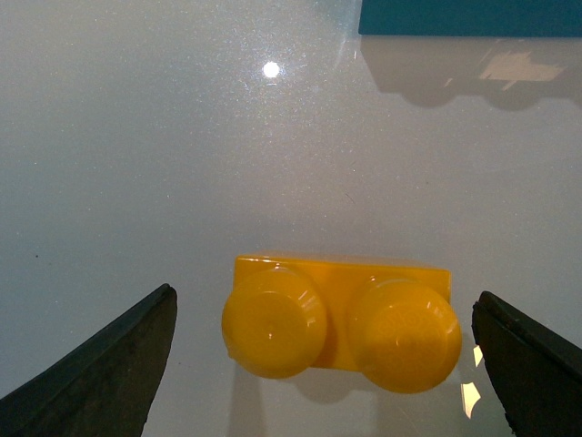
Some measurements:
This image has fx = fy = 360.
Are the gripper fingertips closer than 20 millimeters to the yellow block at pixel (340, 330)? yes
